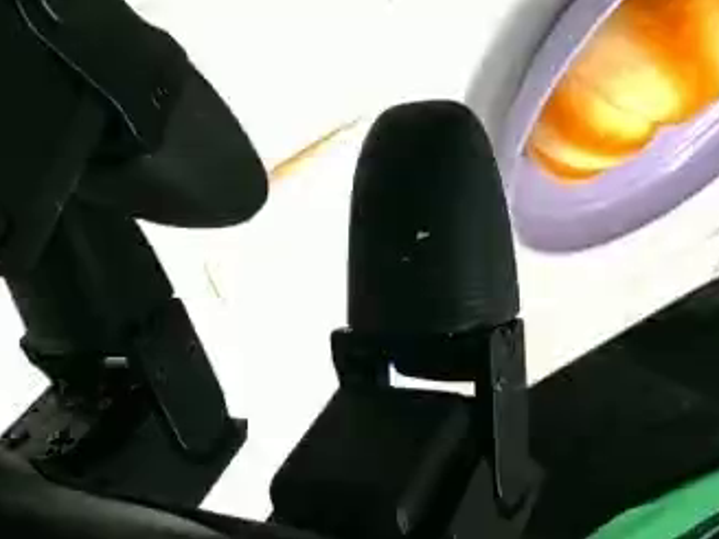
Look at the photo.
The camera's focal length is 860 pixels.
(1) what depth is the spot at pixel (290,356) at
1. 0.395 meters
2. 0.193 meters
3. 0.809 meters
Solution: 1.
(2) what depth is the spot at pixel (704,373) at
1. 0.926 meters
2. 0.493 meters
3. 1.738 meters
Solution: 1.
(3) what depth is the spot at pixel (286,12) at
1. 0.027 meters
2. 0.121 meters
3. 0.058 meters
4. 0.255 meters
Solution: 4.
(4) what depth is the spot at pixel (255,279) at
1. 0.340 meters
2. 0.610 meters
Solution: 1.
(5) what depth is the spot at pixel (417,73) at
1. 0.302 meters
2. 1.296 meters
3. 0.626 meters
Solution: 1.
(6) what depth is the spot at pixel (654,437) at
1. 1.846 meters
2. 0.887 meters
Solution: 2.
